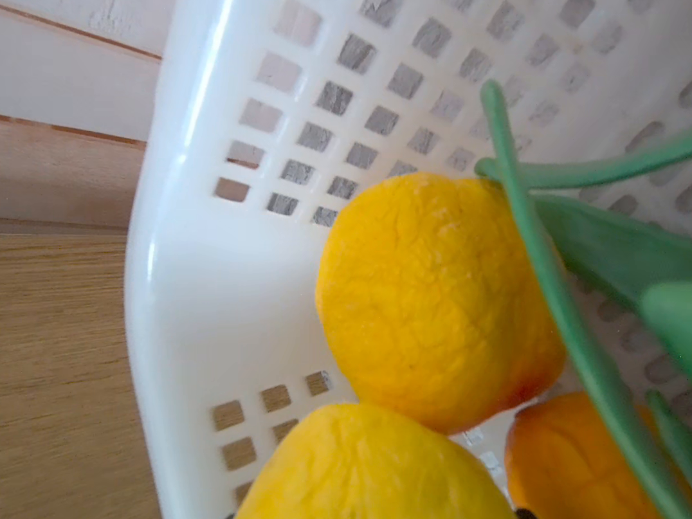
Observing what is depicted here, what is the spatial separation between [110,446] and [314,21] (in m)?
0.162

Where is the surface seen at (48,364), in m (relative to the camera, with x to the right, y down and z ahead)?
(-0.121, 0.041, 0.182)

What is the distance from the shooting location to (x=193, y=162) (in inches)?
4.22

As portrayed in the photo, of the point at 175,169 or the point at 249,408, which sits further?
the point at 249,408

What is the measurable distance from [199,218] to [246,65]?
41mm

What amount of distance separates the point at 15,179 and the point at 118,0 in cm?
11.0

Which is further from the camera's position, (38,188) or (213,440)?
(38,188)

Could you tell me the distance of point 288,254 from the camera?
0.136 meters

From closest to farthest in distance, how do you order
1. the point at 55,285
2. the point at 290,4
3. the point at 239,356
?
the point at 290,4
the point at 239,356
the point at 55,285

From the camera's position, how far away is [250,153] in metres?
0.114

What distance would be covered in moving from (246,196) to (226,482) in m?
0.071

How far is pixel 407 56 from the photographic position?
101mm

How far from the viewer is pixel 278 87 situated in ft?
0.340

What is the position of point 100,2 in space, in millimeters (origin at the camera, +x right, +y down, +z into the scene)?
(-109, -107, 209)

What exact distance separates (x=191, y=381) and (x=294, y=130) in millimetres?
73

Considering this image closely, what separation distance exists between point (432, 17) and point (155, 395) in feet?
0.377

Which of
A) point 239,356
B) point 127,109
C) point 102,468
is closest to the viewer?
point 239,356

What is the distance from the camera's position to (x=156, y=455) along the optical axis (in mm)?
117

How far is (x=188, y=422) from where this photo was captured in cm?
12.0

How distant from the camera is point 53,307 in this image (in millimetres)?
201

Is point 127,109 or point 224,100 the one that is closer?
point 224,100

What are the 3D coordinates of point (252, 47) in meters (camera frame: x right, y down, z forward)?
(-0.019, -0.040, 0.093)

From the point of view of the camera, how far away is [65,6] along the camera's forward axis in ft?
0.676
